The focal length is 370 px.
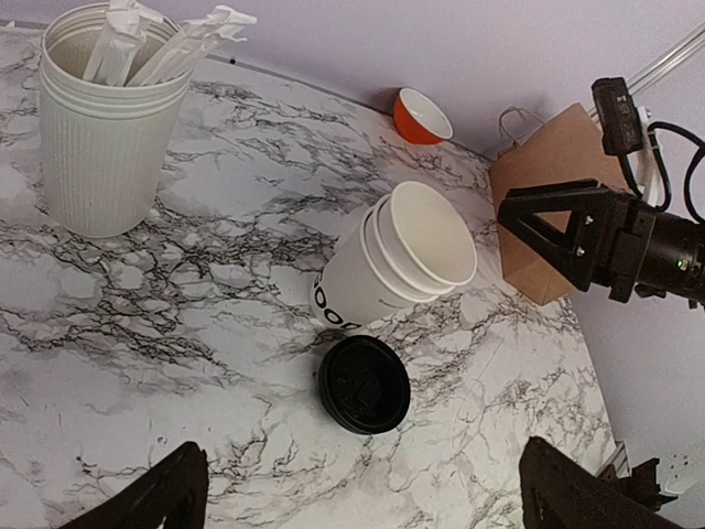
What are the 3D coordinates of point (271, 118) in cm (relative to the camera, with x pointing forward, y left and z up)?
(44.4, 11.3, 19.8)

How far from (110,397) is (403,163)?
50.8cm

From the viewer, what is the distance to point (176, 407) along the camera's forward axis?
24.1cm

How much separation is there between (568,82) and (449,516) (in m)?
0.82

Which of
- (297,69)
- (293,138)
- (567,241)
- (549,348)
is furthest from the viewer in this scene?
(549,348)

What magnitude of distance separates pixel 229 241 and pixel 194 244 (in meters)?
0.04

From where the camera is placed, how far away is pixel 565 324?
26.35 inches

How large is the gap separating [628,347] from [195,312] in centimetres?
83.3

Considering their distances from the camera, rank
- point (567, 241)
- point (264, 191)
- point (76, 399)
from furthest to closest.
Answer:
point (264, 191), point (567, 241), point (76, 399)

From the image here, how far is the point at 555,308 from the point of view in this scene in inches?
26.42

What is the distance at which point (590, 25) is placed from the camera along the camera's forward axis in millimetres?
508

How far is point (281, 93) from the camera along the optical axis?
48.2 cm

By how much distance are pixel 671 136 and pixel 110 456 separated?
105.4 centimetres

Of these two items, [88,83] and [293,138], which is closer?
[88,83]

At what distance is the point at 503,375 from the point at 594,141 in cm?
41.5

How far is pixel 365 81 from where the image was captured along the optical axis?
1.909 feet

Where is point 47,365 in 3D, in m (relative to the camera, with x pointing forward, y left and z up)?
(0.195, 0.221, -0.066)

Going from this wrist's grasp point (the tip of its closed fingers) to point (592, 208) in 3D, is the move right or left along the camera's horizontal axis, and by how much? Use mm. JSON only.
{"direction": "right", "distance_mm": 144}

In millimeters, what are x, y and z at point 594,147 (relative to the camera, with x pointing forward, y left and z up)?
(514, -393, 208)

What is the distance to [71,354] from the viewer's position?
0.687 feet

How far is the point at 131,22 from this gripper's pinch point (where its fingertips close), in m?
0.18

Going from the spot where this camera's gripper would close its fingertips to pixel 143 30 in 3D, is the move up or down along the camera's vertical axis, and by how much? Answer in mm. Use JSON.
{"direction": "up", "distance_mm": 151}

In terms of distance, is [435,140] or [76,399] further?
[435,140]

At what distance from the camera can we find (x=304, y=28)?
46.4cm

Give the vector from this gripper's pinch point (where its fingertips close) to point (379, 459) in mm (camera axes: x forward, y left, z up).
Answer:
(223, -18, -120)

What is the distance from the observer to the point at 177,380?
0.25 metres
